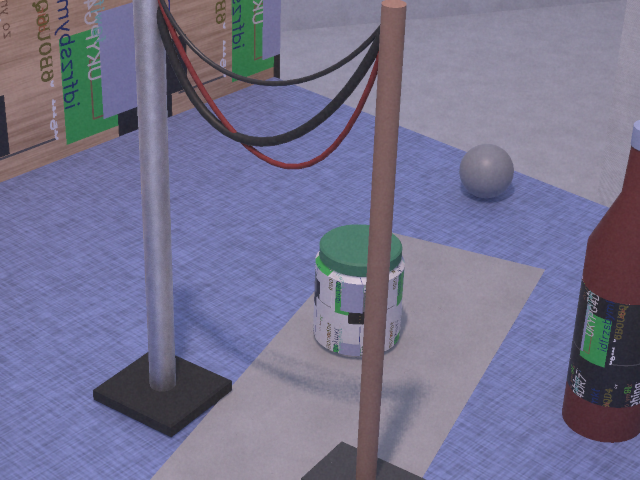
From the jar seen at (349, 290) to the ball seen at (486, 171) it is 0.38 meters.
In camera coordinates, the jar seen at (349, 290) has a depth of 1.25 meters.
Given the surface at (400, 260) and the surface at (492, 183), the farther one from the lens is the surface at (492, 183).
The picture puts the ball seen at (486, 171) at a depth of 1.56 meters.
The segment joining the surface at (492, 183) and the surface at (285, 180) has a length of 0.26 meters.
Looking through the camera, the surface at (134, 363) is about 1.25 meters away.
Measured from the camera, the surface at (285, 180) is 1.63 meters away.
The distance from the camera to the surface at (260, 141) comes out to 1.03 meters.
